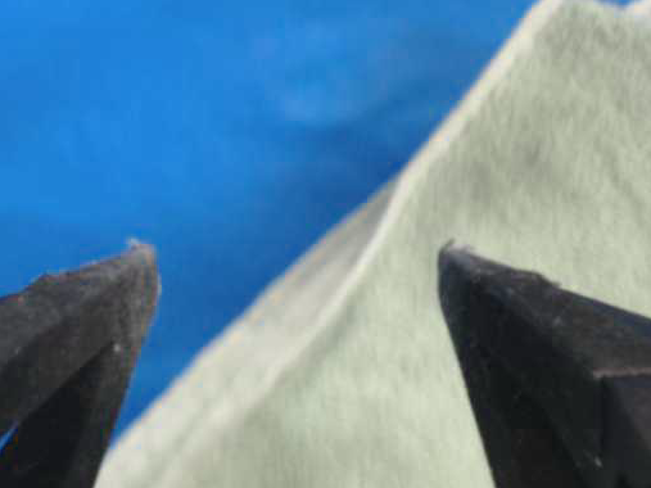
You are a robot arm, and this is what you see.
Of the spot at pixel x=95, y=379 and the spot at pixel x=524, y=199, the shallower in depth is the spot at pixel x=95, y=379.
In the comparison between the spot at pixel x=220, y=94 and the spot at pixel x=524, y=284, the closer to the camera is the spot at pixel x=524, y=284.
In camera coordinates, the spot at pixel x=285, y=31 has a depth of 25.9 cm.
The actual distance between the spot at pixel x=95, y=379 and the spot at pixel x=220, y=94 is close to 14.0 cm.
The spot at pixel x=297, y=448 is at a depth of 22.3 cm.
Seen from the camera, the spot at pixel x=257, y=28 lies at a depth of 26.0 cm.
